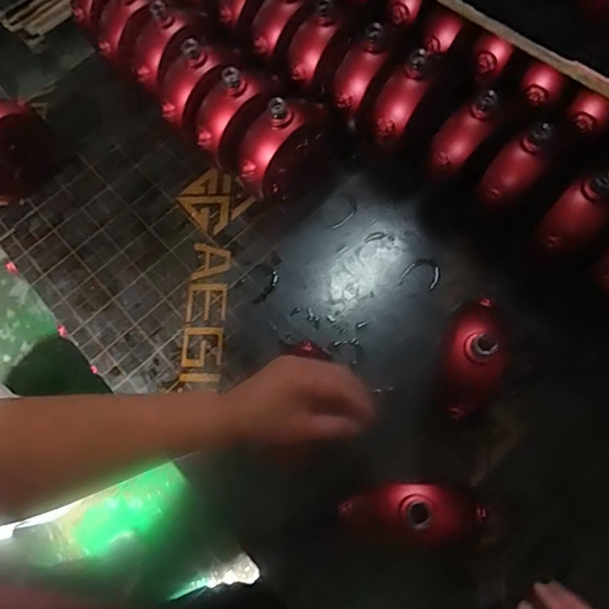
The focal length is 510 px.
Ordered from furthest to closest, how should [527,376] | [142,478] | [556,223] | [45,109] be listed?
[142,478] → [45,109] → [527,376] → [556,223]

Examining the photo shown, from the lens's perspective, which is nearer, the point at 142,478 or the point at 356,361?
the point at 356,361

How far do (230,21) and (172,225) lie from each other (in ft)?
1.01

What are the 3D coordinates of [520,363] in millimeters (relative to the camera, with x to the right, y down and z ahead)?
(271, 75, 640)

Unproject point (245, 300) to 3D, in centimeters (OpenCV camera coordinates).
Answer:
(-8.1, -0.6, 69.2)

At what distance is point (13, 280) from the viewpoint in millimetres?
1481

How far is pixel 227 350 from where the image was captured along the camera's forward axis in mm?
669

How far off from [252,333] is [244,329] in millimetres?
13

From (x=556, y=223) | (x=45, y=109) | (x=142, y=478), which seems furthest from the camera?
(x=142, y=478)

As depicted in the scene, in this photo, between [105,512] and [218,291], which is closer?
[218,291]

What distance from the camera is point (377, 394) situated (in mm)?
635

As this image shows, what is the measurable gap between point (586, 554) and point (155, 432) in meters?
0.48

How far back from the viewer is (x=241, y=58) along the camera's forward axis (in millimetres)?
702

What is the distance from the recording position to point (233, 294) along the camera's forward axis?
2.288ft

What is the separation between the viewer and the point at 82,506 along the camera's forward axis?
4.100 ft

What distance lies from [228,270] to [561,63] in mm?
478

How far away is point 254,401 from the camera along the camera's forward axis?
0.42 meters

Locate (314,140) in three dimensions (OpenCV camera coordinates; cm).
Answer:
(1.2, -21.2, 65.6)

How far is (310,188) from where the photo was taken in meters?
0.72

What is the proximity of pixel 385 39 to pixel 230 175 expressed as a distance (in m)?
0.30

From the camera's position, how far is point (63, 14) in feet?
5.26

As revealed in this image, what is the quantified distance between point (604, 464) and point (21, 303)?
146.1 cm

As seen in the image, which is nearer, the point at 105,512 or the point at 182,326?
the point at 182,326
